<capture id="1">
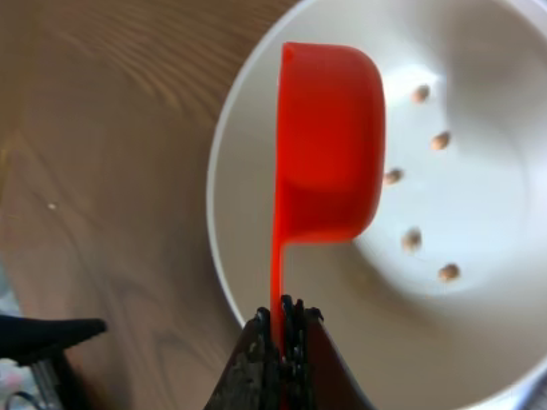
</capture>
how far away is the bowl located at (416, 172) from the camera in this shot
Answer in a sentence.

I'd estimate 20.9 centimetres.

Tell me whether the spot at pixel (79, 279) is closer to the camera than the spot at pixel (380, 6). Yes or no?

No.

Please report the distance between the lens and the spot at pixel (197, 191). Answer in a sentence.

It's roughly 39.8 centimetres from the lens.

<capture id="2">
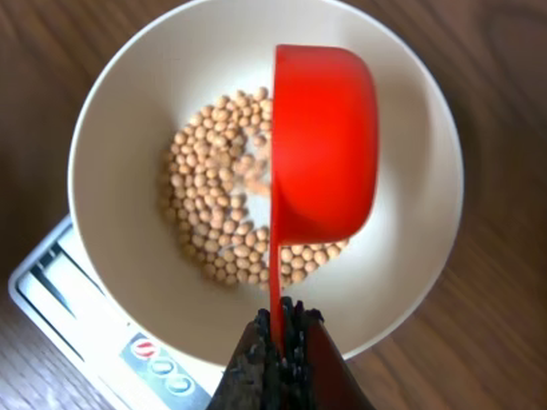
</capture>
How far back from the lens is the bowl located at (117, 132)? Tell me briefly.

20.2 centimetres.

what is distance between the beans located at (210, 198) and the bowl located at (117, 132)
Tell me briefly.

Close to 6.1 centimetres.

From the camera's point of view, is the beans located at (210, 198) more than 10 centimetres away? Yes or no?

Yes.

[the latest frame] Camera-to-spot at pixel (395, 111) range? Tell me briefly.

Maybe 21.2 centimetres.

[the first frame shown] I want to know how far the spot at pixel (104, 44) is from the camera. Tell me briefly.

Roughly 54.6 centimetres.

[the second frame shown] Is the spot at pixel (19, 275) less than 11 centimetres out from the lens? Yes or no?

No.

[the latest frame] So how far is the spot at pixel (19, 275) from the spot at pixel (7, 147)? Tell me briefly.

Roughly 8.7 centimetres.

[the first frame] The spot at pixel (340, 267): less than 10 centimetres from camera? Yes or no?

No.

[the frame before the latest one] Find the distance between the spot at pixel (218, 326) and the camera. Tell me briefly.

Approximately 37.1 centimetres.

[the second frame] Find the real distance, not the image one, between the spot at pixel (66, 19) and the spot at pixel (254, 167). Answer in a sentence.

They're about 17.7 centimetres apart.

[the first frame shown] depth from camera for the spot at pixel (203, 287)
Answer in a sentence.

That's 38.7 centimetres.

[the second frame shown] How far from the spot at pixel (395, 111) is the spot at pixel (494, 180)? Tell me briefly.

Approximately 12.4 centimetres.

